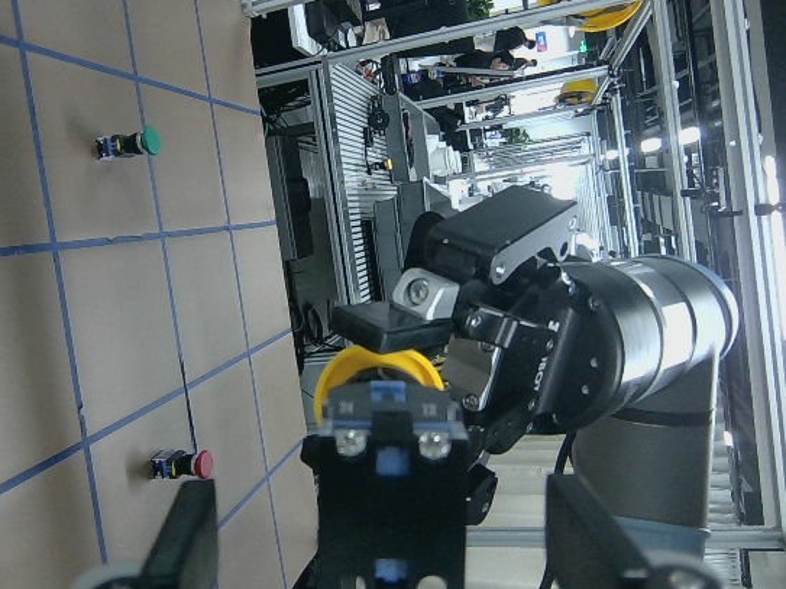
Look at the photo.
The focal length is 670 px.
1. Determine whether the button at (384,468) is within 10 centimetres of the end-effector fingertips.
yes
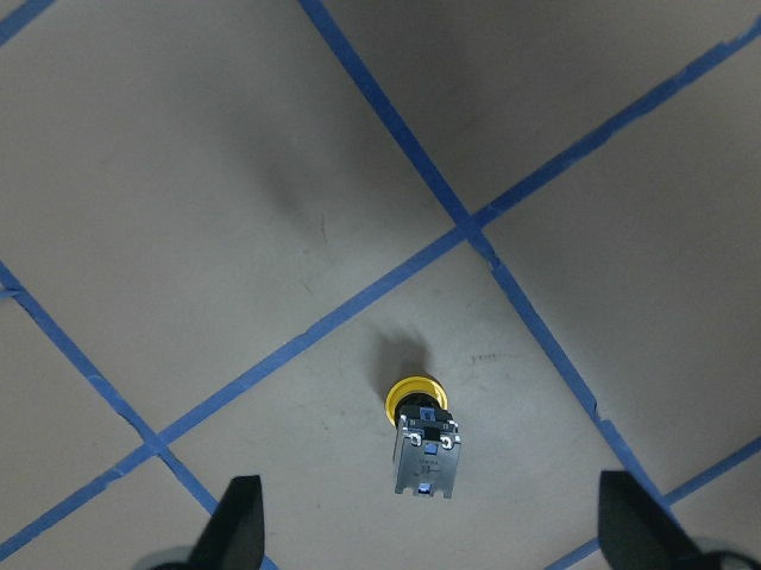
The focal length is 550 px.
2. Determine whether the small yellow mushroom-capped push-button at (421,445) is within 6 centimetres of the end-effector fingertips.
no
